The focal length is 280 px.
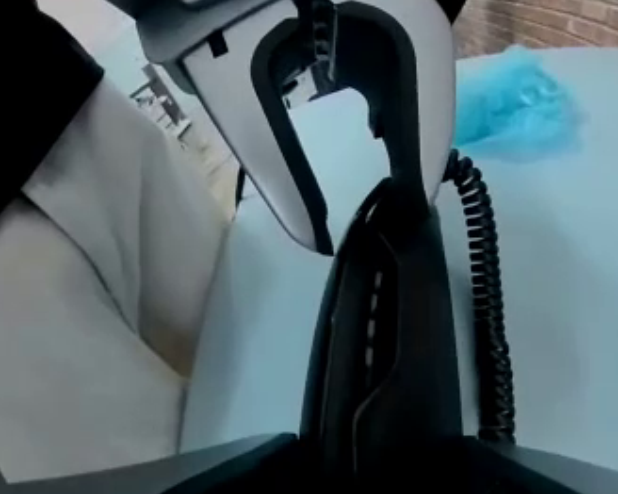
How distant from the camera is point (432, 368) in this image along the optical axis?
0.283 ft

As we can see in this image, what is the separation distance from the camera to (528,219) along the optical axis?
155 mm

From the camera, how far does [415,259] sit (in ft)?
0.353

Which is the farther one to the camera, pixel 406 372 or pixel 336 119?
pixel 336 119

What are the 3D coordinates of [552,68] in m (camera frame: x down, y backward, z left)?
(-0.271, -0.280, -0.317)

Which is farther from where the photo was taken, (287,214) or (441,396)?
(287,214)

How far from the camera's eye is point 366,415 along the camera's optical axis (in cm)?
8.0

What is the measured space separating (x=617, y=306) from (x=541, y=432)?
0.084 m

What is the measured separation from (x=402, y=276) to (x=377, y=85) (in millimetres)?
93

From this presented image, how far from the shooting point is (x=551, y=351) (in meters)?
0.100

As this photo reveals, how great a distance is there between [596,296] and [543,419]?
7.7cm

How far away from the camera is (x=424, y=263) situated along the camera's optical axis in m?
0.107

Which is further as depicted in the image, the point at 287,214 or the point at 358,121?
the point at 358,121

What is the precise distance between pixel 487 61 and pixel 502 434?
0.497 m

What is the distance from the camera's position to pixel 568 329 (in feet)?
0.333

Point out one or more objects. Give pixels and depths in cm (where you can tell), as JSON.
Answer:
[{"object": "coiled cord", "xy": [485, 302]}, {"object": "handset", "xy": [383, 361], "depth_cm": 8.9}]

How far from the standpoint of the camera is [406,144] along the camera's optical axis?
0.362 ft

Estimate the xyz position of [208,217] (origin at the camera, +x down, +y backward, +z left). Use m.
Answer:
(-0.030, -0.286, 0.099)
